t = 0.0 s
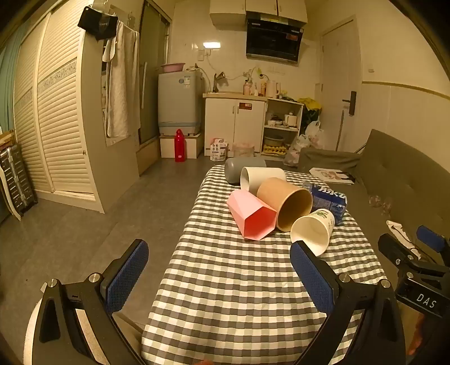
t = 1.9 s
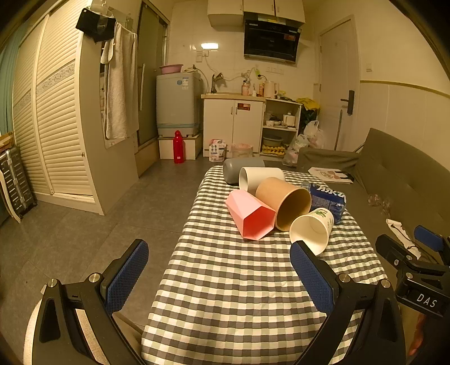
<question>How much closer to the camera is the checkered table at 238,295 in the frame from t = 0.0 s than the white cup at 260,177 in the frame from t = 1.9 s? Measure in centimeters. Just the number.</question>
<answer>18.0</answer>
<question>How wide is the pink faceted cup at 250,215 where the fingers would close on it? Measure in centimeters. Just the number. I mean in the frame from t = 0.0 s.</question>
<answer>5.8</answer>
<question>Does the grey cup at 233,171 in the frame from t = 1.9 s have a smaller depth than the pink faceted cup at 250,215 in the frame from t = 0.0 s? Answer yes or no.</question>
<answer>no</answer>
